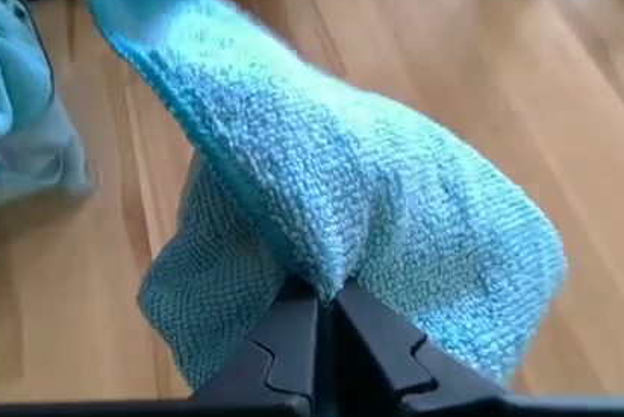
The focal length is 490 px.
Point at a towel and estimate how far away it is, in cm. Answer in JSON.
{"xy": [341, 193], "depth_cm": 10.6}
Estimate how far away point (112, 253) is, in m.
0.356
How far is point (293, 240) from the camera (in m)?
0.099
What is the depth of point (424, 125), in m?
0.130
